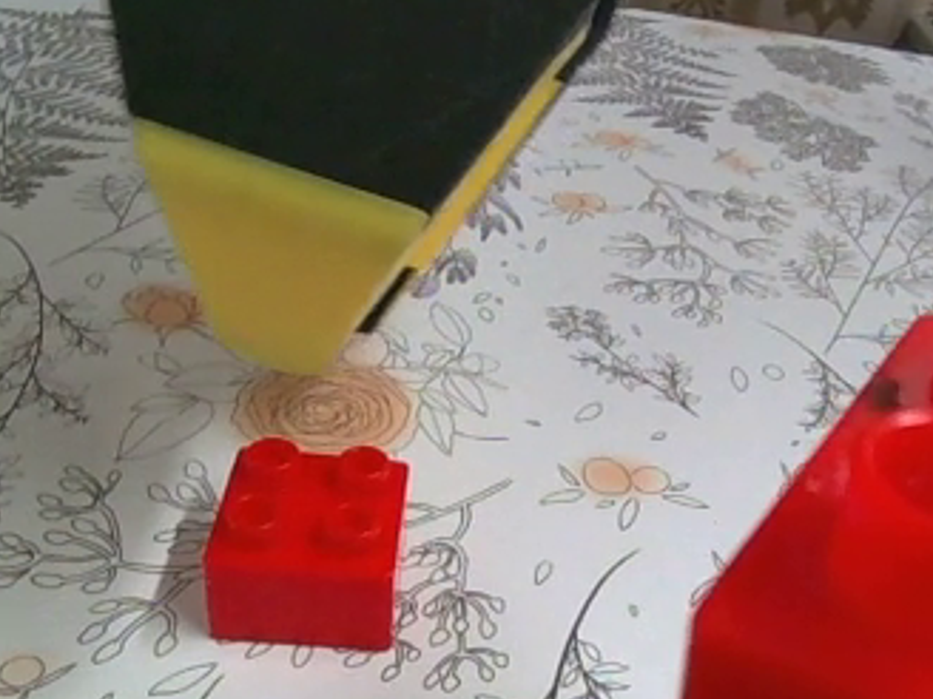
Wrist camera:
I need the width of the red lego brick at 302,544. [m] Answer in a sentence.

From the image, the width of the red lego brick at 302,544 is estimated at 0.031 m.

